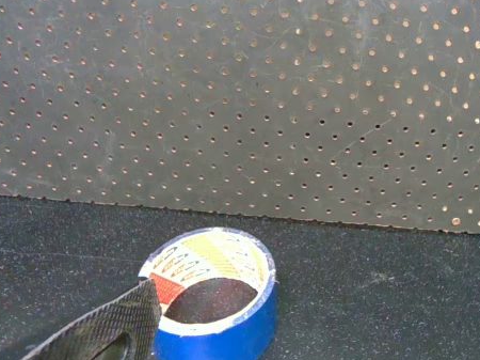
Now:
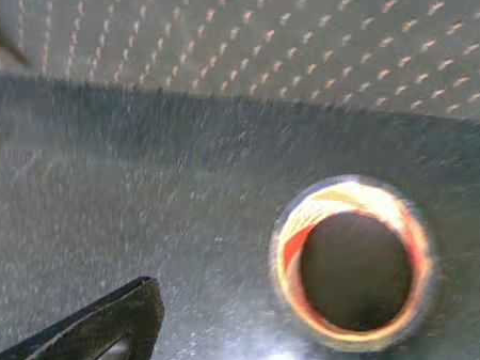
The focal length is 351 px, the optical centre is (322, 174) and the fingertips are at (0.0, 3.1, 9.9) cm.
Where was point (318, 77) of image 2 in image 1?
[205, 186]
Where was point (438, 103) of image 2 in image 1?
[293, 206]
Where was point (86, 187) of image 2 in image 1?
out of view
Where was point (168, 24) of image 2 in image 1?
[96, 142]
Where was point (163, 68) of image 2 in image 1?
[79, 179]
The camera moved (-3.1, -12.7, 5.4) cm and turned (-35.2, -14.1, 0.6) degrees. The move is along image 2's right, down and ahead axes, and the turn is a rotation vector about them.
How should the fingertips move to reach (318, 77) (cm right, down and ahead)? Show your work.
Match in image 1: (205, 186)
Lens distortion: small
Corrected for the turn = (205, 186) rotated by (35.2, 14.1, -0.6) degrees = (284, -50)
Parallax in y = -50 - 77 = -127 px
Pixels from centre = -50 - 174 = -224 px
Depth = (focal length * move down - pixels from centre * move ahead) / parallax = (351 * (-12.7) - (-224) * 5.4) / (-127) = (-4457.7 - (-1209.6)) / (-127) = -3248.1 / (-127) = 25.6 cm
Right of the camera = (x - centre x) * depth / focal length = (318 - 322) * 25.6 / 351 = -0.3 cm
Down from the camera = (y - centre y) * depth / focal length = (77 - 174) * 25.6 / 351 = -7.1 cm
Offset = (right, down, depth) - fingertips = (-0.3, -7.1, 25.6) - (0.0, 3.1, 9.9) = (-0.3, -10.2, 15.7) cm
Is that point where the fingertips would close? no
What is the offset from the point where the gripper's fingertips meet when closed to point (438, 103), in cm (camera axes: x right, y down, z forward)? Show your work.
Match in image 1: (293, 206)
Lens distortion: small
Corrected for the turn = (293, 206) rotated by (35.2, 14.1, -0.6) degrees = (384, -31)
Parallax in y = -31 - 103 = -134 px
Pixels from centre = -31 - 174 = -205 px
Depth = (focal length * move down - pixels from centre * move ahead) / parallax = (351 * (-12.7) - (-205) * 5.4) / (-134) = (-4457.7 - (-1107)) / (-134) = -3350.7 / (-134) = 25.0 cm
Right of the camera = (x - centre x) * depth / focal length = (438 - 322) * 25.0 / 351 = 8.3 cm
Down from the camera = (y - centre y) * depth / focal length = (103 - 174) * 25.0 / 351 = -5.1 cm
Offset = (right, down, depth) - fingertips = (8.3, -5.1, 25.0) - (0.0, 3.1, 9.9) = (8.3, -8.2, 15.1) cm
Is that point where the fingertips would close? no
